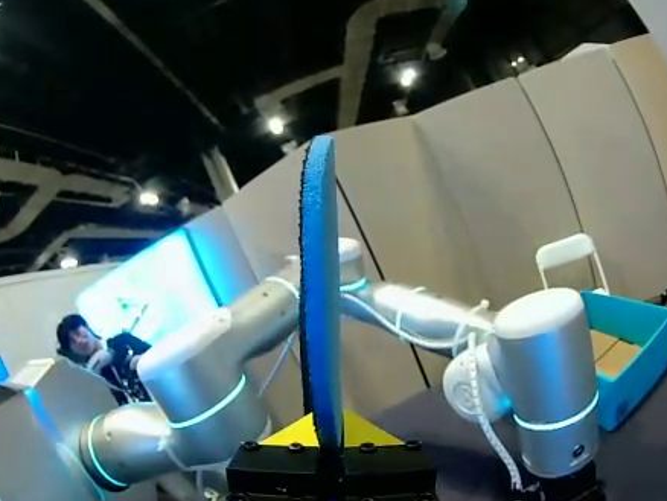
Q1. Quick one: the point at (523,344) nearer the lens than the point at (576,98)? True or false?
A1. true

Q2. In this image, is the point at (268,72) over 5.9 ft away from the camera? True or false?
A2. true

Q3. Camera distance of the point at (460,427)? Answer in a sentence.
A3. The camera depth at the point at (460,427) is 2.3 ft.

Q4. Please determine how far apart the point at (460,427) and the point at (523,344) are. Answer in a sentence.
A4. The distance from the point at (460,427) to the point at (523,344) is 2.1 ft.

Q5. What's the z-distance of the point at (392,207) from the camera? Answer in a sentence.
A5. In camera coordinates, the point at (392,207) has a depth of 5.9 ft.

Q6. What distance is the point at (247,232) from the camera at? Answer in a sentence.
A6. The point at (247,232) has a depth from the camera of 6.6 ft.

